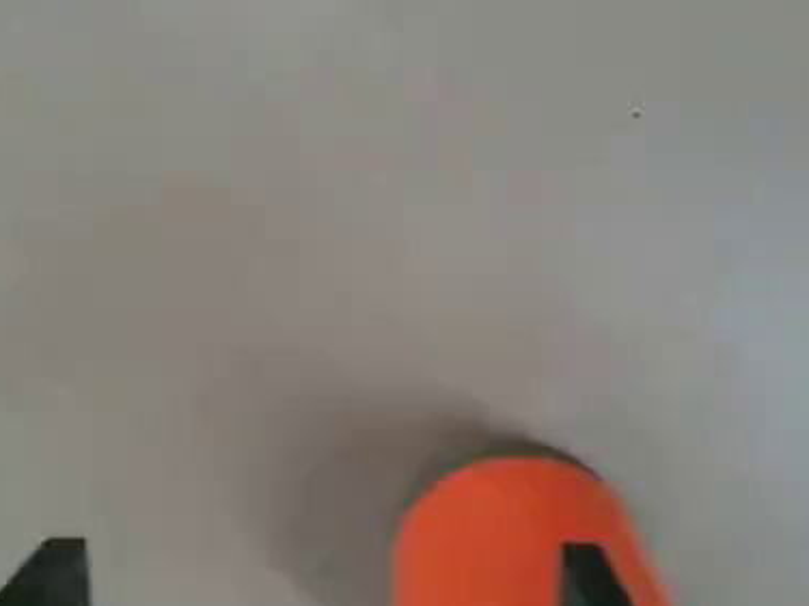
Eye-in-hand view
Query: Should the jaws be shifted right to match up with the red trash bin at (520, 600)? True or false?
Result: True
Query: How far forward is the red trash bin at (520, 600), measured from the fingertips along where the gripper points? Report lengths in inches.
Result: 10.7
